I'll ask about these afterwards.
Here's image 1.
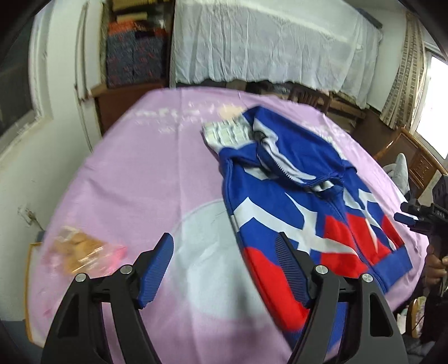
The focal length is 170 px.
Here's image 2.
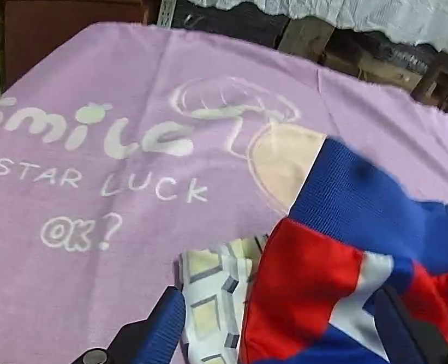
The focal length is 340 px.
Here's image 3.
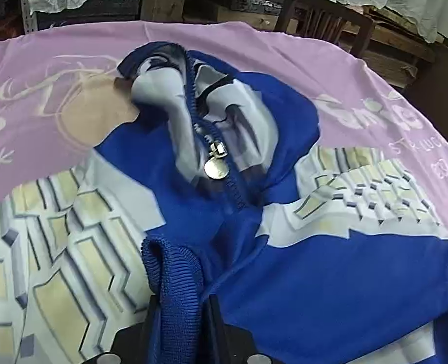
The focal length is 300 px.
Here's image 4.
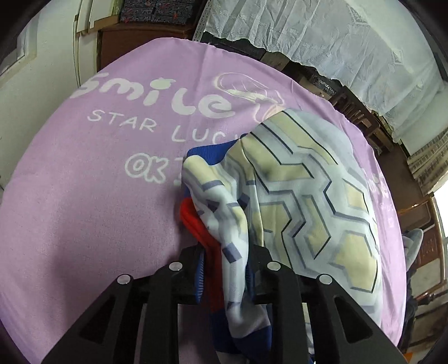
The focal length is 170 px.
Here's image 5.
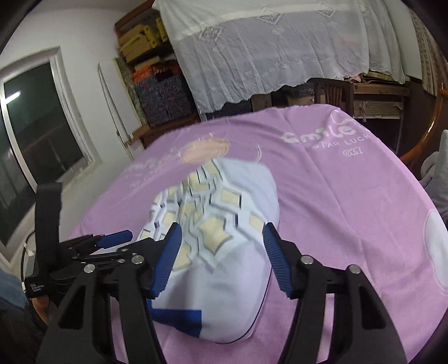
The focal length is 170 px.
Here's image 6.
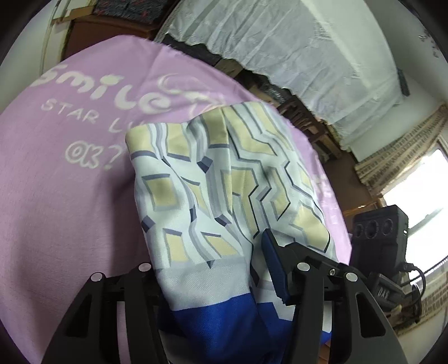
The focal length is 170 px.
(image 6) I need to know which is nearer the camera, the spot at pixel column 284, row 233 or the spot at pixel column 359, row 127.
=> the spot at pixel column 284, row 233
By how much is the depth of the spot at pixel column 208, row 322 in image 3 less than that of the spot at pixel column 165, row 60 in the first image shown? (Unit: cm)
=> 90.9 centimetres
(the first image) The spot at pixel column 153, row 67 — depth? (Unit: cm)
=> about 102.8 centimetres
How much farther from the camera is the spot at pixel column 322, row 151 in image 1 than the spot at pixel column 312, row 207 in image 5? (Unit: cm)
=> 9.3 centimetres
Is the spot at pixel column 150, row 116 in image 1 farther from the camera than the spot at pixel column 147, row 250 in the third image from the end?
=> yes
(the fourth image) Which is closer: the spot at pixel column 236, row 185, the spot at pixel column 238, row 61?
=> the spot at pixel column 236, row 185
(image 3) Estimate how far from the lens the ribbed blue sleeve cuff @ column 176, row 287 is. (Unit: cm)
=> about 11.0 centimetres
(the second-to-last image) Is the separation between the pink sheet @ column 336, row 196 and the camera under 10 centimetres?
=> no
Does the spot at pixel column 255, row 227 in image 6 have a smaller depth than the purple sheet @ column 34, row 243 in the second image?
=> yes
